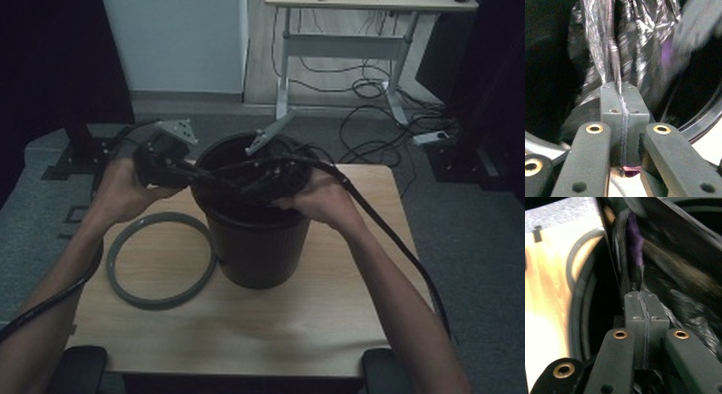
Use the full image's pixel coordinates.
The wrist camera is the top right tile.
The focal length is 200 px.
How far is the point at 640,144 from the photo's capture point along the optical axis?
8.9cm

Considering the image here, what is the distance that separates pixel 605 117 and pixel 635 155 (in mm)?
24

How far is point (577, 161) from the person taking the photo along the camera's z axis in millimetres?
61

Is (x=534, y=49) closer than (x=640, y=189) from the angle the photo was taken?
Yes

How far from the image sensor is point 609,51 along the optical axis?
0.149 m

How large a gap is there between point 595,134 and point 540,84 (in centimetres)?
20.8

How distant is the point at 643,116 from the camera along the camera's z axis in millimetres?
91

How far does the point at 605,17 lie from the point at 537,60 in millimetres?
134

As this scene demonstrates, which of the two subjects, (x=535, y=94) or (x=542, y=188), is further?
(x=535, y=94)

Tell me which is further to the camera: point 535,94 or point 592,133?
point 535,94

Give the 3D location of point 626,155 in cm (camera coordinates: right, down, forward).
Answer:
(0.1, 2.7, 9.4)

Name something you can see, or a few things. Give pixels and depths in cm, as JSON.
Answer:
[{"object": "black bag", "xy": [629, 34], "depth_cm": 17.8}]

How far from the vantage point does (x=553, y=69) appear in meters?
0.271

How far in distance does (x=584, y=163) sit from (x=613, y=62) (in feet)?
0.309

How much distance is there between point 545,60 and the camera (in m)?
0.255

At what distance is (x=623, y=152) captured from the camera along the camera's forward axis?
0.093 m

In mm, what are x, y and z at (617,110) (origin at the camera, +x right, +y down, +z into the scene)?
(-3, 5, 92)

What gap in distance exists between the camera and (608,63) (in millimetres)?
153
